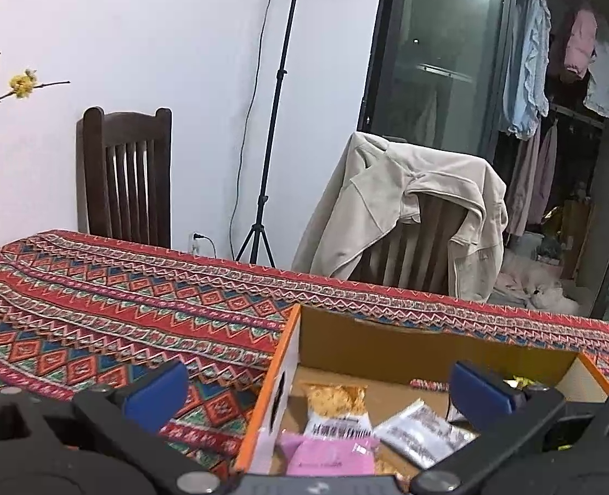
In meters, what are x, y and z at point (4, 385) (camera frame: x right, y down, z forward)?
(-0.275, 0.121, 0.283)

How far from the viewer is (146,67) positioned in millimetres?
915

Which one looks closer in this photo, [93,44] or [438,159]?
[93,44]

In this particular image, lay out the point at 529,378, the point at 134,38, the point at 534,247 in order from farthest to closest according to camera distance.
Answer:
the point at 534,247 → the point at 134,38 → the point at 529,378

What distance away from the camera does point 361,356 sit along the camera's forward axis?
40.4 centimetres

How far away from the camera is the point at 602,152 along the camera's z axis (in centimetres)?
308.8

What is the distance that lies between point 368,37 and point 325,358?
5.615ft

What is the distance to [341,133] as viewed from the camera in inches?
71.51

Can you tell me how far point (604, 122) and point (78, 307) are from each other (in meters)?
4.099

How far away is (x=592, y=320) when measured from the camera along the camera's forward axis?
627mm

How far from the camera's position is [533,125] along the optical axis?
7.309ft

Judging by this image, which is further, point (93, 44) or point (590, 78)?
point (590, 78)

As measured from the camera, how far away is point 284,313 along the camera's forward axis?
0.527 m

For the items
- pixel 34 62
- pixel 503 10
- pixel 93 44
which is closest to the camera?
pixel 34 62

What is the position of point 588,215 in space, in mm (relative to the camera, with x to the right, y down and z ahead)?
(2704, -328, 3235)

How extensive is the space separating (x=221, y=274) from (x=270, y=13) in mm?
1411

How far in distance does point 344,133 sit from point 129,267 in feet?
4.692

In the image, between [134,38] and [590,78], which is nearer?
[134,38]

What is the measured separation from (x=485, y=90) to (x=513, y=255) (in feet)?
6.586

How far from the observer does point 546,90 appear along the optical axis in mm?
2490

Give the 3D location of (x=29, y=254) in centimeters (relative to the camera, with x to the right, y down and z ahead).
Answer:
(-44.2, 0.7, 55.1)

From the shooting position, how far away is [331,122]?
178.8 centimetres

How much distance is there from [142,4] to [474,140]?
1.650 metres
